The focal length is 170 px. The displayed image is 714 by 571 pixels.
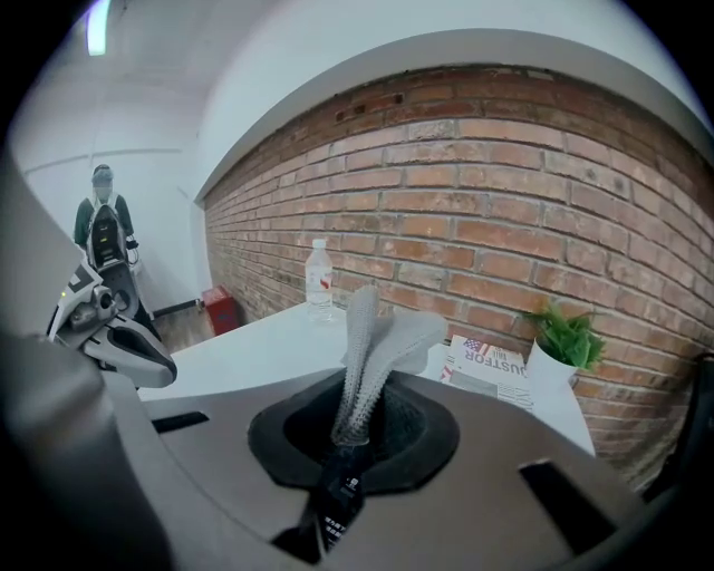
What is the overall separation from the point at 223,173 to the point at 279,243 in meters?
0.951

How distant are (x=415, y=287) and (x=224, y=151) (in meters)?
1.174

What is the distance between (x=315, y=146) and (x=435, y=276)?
577mm

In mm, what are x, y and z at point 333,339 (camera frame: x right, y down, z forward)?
(-63, 136, 399)

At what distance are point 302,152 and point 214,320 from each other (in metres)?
1.257

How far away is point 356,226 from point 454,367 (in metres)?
0.414

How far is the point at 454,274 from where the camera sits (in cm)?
34.6

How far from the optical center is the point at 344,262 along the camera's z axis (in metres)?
0.513

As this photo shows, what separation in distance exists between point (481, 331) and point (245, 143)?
3.843ft

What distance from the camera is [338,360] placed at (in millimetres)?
331

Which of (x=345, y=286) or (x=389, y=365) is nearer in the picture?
(x=389, y=365)

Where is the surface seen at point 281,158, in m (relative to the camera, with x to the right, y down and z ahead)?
(-0.330, -0.540, 0.588)

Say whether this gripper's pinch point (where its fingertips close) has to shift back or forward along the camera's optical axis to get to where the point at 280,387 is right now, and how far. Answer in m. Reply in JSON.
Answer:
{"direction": "back", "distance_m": 0.036}

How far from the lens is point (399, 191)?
0.372 metres

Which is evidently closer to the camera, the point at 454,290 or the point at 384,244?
the point at 454,290

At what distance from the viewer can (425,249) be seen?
37.1 cm

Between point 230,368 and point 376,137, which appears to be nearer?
point 230,368

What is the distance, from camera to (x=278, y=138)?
1.901ft

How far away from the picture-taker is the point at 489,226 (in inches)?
11.19

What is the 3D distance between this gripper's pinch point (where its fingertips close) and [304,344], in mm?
308

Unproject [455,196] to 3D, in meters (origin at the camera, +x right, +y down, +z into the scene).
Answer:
(0.208, -0.188, 0.307)

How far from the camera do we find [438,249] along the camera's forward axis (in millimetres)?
354

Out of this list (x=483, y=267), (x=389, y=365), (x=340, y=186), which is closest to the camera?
(x=389, y=365)

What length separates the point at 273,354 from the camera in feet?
1.084

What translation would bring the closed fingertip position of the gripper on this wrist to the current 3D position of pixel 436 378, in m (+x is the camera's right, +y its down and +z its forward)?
(0.160, 0.131, 0.179)

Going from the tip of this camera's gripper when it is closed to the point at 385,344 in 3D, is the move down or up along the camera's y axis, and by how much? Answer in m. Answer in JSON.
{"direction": "up", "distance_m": 0.018}

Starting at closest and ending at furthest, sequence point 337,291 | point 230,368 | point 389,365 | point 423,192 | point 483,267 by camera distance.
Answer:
point 389,365 → point 230,368 → point 483,267 → point 423,192 → point 337,291
